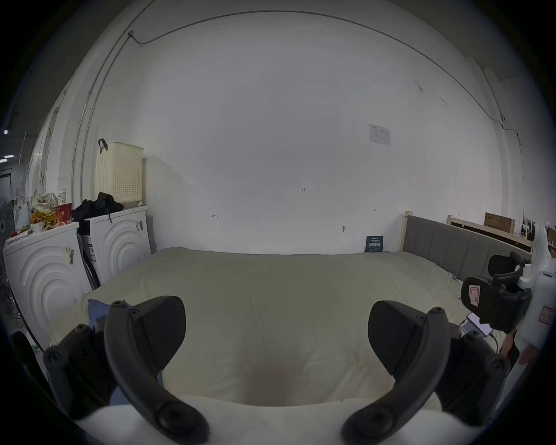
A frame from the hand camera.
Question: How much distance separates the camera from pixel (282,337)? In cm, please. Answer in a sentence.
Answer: The z-distance from the camera to pixel (282,337) is 42.3 cm.

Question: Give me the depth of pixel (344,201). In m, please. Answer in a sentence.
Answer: The depth of pixel (344,201) is 1.161 m.

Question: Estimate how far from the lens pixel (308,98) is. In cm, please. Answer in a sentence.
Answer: From the viewpoint of this photo, pixel (308,98) is 101.3 cm away.

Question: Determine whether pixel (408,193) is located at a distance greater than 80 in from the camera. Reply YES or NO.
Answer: NO

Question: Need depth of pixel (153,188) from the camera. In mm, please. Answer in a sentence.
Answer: The range from the camera to pixel (153,188) is 1122 mm.

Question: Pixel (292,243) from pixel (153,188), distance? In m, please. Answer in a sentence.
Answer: In the real scene, pixel (292,243) and pixel (153,188) are separated by 1.265 m, point to point.

